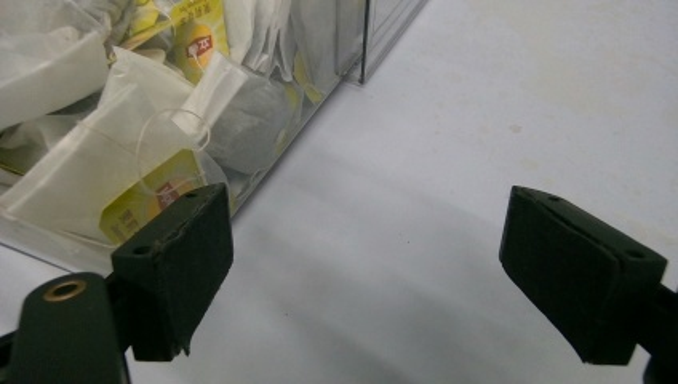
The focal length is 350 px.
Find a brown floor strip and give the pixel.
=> I'd need a view that shows the brown floor strip, and this one doesn't.
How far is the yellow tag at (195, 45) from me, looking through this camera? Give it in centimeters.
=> ~12.5 cm.
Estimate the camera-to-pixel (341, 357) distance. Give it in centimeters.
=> ~11.3 cm.
